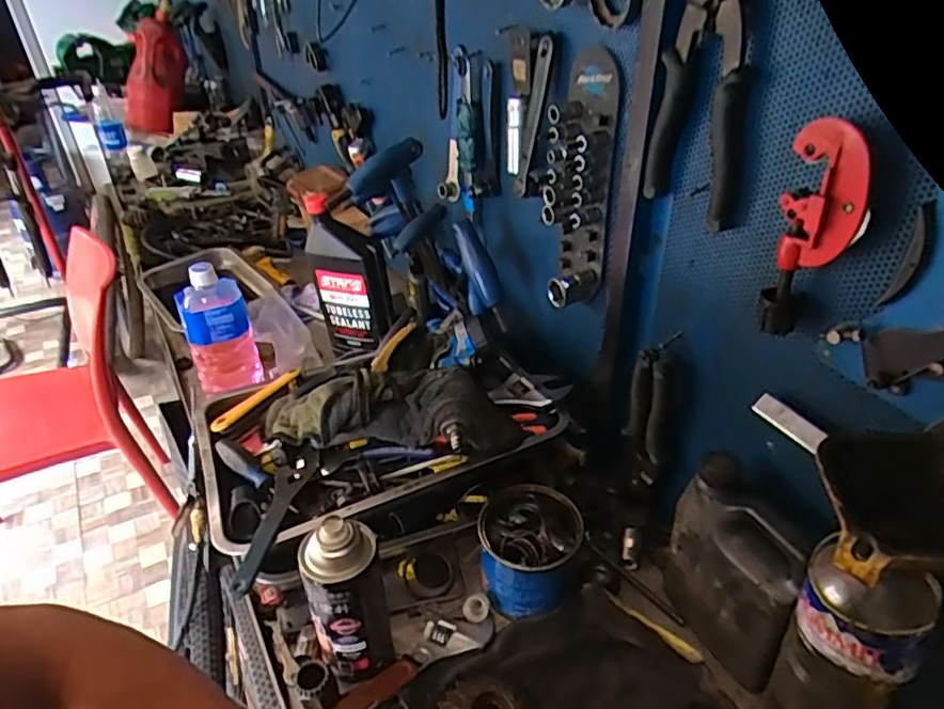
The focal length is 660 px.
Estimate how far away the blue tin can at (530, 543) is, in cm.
66.2
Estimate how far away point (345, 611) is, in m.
0.544
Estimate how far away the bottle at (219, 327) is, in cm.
86.9
